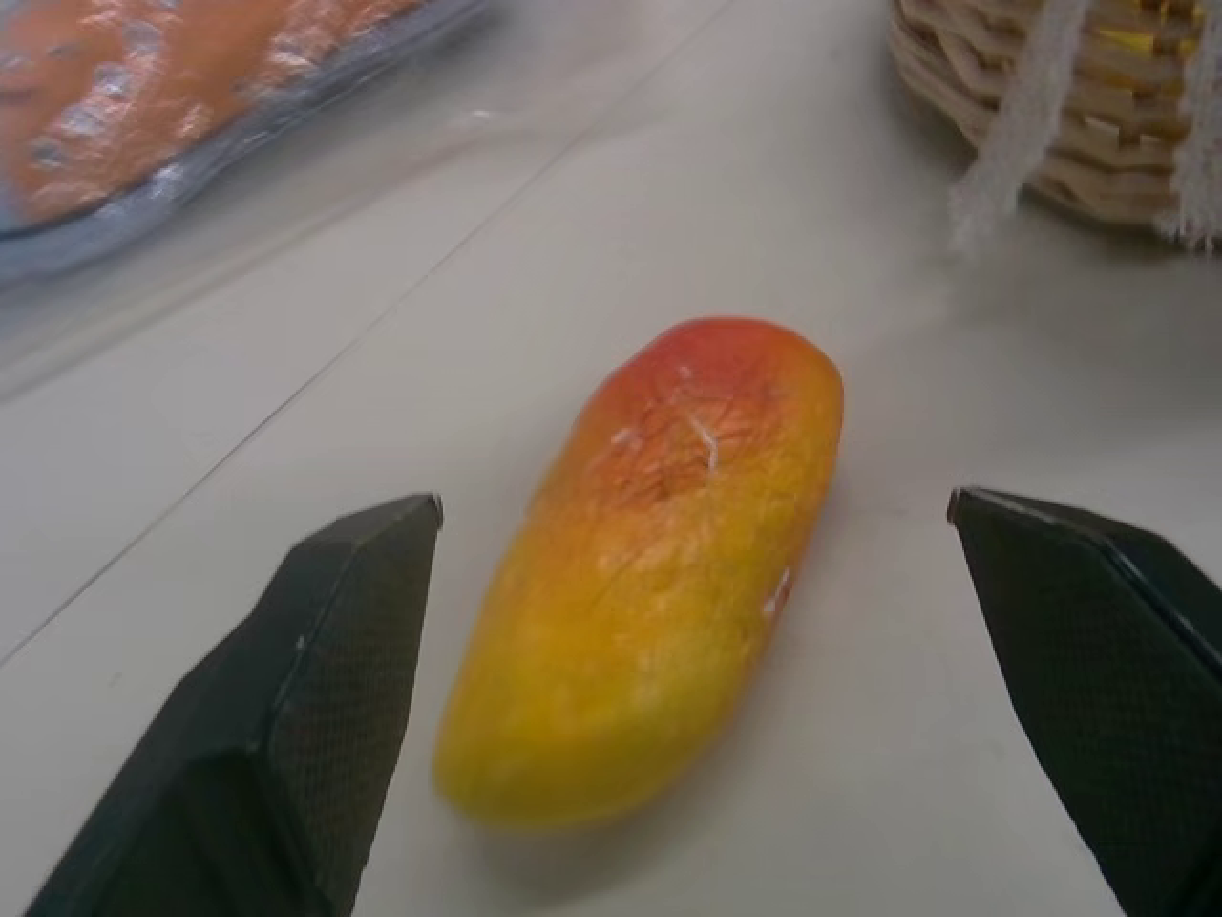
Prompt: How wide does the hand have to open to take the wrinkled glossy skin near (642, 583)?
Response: Approximately 5.1 cm.

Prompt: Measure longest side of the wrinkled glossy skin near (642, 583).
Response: Approximately 11.0 cm.

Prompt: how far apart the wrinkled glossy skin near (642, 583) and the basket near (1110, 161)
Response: Approximately 15.8 cm.

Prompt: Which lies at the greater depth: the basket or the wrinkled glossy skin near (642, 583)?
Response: The basket.

